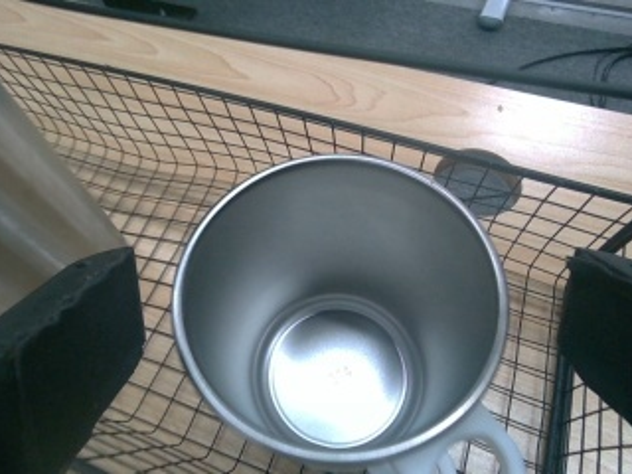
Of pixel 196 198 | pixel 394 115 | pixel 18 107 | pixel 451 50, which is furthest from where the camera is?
pixel 451 50

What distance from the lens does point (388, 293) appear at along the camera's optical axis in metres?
0.13

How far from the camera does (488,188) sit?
24.9 centimetres

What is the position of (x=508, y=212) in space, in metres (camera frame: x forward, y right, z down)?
(0.240, 0.107, -0.014)

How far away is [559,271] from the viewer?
21.9cm

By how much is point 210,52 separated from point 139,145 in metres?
0.10

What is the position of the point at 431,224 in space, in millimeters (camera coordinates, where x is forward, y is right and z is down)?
(112, 30, -3)

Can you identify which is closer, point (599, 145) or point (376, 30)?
point (599, 145)

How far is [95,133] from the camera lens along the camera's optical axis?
28.9 centimetres

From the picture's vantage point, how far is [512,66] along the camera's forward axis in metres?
1.26

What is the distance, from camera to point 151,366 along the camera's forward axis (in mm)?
205

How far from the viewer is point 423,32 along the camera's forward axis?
4.437 feet

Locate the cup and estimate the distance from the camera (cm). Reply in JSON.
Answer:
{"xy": [336, 257], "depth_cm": 12.9}

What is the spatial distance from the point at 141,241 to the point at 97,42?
0.21 meters

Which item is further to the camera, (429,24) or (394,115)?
(429,24)

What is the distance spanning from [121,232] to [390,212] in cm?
18.5

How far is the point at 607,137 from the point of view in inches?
10.41
